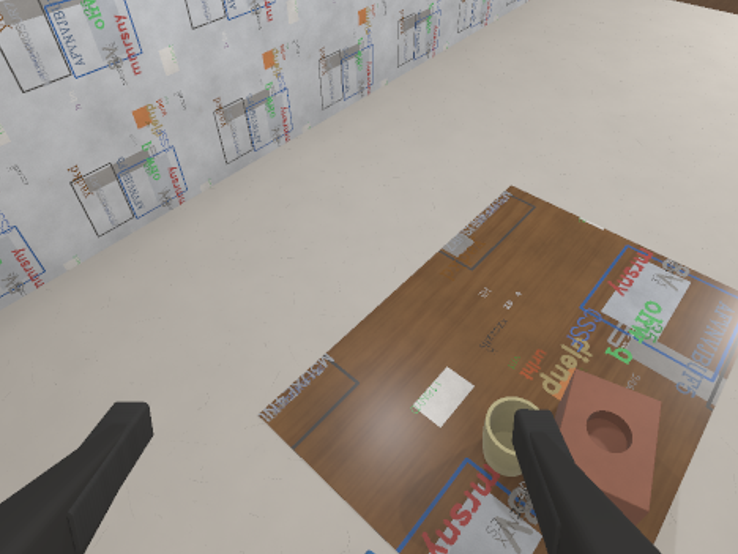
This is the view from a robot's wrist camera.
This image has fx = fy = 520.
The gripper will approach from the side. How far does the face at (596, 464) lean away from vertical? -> 90 degrees.
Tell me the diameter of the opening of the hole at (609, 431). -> 3.3 cm.
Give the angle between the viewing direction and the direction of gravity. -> 41 degrees.
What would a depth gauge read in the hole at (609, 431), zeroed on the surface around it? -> 1.3 cm.
